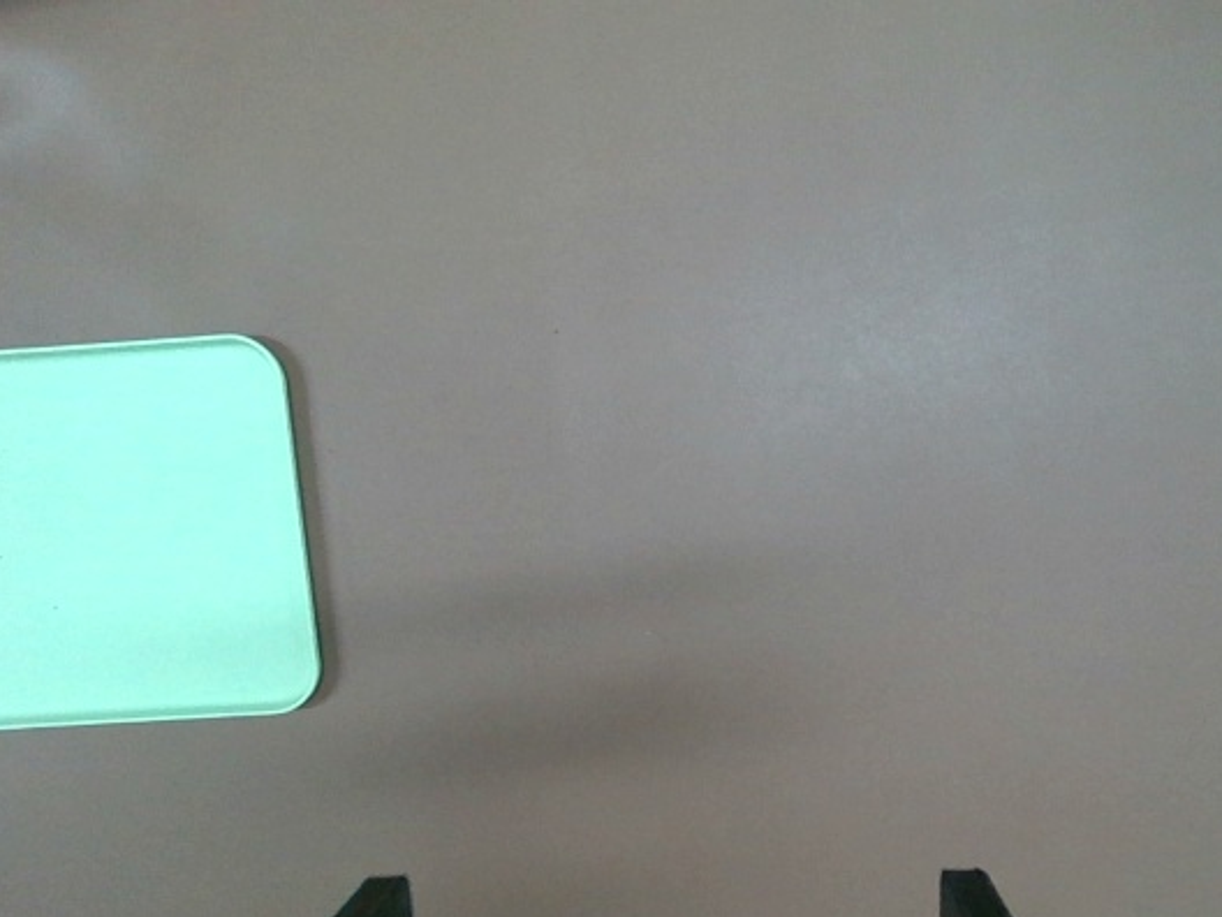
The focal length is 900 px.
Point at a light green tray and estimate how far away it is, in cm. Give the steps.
Location: (153, 600)
Edges: (134, 343), (156, 718)
Span in the image = √((156 − 134)² + (718 − 343)²) = 376 px
Actual span ≈ 26.5 cm
Depth = focal length × actual span ÷ span in the image = 900 × 26.5 ÷ 376 = 63.4 cm
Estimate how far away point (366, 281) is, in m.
0.604
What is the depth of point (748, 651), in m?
0.629
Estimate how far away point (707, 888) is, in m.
0.652
